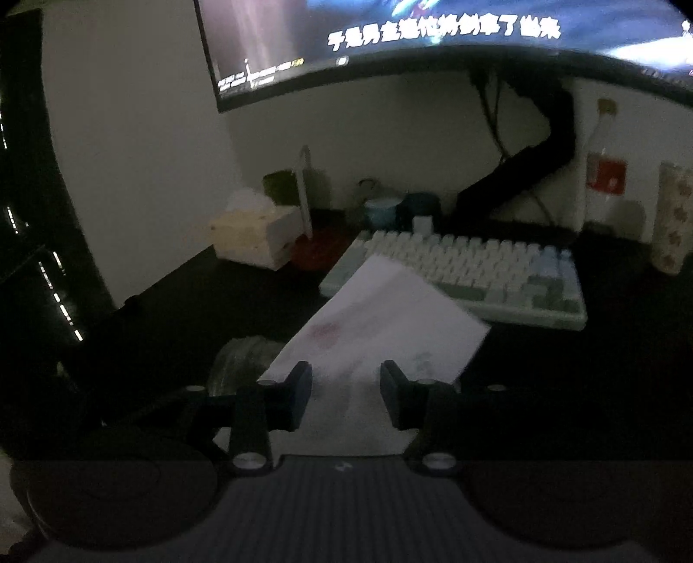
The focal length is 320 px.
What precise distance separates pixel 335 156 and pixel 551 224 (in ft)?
1.423

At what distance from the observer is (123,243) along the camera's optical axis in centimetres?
90.5

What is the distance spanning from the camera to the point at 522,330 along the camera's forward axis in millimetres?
292

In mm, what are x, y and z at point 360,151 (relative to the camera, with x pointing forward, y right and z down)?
(590, 38, -260)

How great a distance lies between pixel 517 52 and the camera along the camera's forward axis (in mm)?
204

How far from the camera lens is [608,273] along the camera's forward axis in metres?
0.334

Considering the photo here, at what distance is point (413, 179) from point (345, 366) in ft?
1.618

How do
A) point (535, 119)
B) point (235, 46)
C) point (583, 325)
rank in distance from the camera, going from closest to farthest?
point (583, 325)
point (235, 46)
point (535, 119)

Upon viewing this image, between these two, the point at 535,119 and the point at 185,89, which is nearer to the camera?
the point at 535,119

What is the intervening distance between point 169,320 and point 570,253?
21.42 inches

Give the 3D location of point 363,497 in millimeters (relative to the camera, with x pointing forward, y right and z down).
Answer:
(48, 4, 37)

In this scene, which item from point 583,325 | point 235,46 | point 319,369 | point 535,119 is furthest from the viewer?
point 535,119

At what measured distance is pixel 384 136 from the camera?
1.813ft

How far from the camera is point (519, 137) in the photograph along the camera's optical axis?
1.442 ft

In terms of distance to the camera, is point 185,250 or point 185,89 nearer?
point 185,89

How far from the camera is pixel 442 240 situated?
411 mm

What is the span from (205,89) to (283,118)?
0.761 feet

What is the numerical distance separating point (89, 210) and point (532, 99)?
4.063 ft

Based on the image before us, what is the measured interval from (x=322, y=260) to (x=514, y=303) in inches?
10.12

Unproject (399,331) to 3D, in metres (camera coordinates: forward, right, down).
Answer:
(0.171, 0.031, 0.024)

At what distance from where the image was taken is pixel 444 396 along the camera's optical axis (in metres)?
0.080

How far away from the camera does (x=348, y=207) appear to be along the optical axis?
2.190 ft

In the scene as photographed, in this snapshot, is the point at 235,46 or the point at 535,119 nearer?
the point at 235,46
